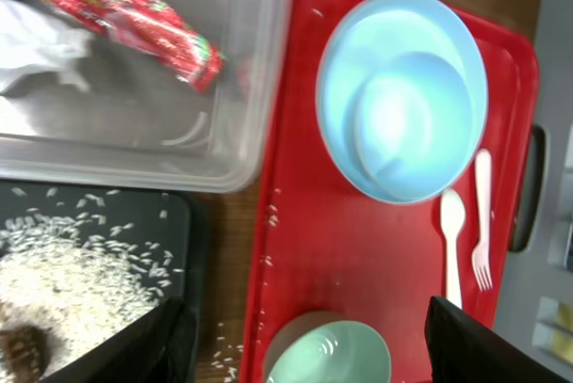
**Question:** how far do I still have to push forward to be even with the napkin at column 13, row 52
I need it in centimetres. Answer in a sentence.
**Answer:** The forward distance from the fingertips along the gripper's pointing direction to the napkin at column 13, row 52 is 13.3 centimetres.

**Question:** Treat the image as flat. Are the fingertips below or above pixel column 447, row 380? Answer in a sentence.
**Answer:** The fingertips appear above pixel column 447, row 380 in the image.

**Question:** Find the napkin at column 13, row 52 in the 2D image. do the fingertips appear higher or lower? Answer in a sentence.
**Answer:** In the 2D image, the fingertips appear lower than the napkin at column 13, row 52.

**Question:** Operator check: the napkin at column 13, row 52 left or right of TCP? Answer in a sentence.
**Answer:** Aligning the TCP with the napkin at column 13, row 52 requires a shift to the left.

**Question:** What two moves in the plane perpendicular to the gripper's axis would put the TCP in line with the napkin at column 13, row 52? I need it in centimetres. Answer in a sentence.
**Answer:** In the gripper's frame, pointing the fingers straight at the napkin at column 13, row 52 calls for a shift of 16.4 centimetres to the left and 5.8 centimetres up.

